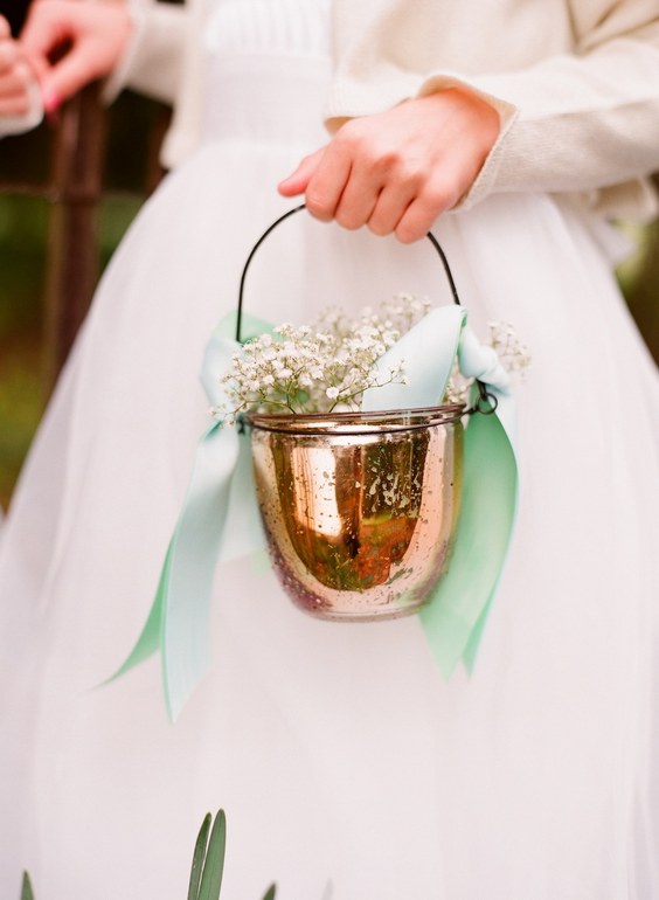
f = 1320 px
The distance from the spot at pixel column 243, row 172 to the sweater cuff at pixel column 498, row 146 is 19.8 cm.
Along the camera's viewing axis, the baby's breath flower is 68.7 cm out.
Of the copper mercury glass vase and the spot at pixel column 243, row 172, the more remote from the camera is the spot at pixel column 243, row 172.
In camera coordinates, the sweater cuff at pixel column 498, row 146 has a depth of 73.4 cm.
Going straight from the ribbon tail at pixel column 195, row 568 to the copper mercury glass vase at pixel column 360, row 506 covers 11.6 cm.
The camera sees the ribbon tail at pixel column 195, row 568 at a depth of 74.0 cm.
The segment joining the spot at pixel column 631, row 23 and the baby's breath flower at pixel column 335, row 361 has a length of 29.7 cm.
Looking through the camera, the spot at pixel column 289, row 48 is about 86.2 cm away.
